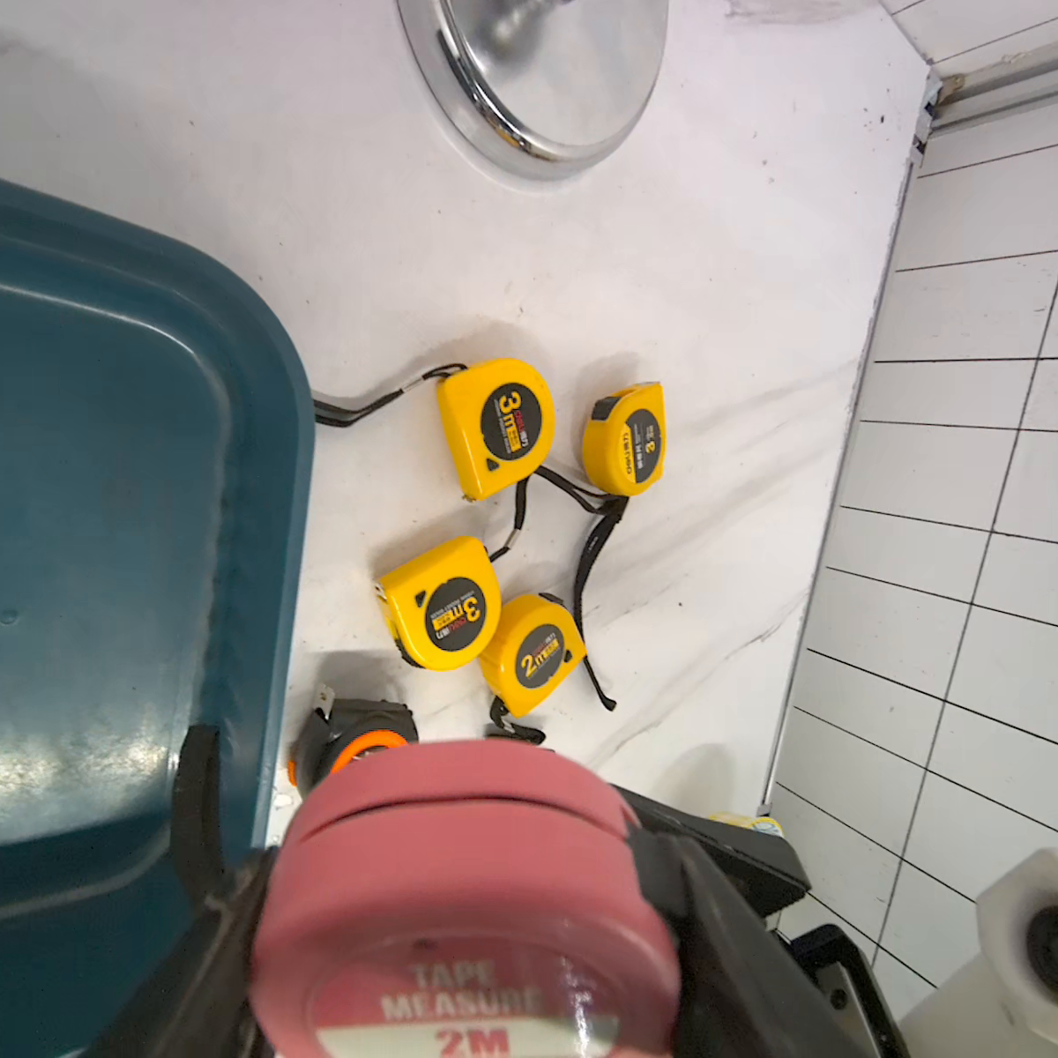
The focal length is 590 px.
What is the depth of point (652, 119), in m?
0.334
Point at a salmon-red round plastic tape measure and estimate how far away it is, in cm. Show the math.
Position in the image: (458, 927)
Edges: (267, 899), (643, 899)
Size in the image = 643 - 267 = 376 px
Physical size ~ 4.6 cm
Distance = focal length * physical size / size in the image = 590 * 4.6 / 376 = 7.2 cm
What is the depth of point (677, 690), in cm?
46.0
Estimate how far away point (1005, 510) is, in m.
0.489
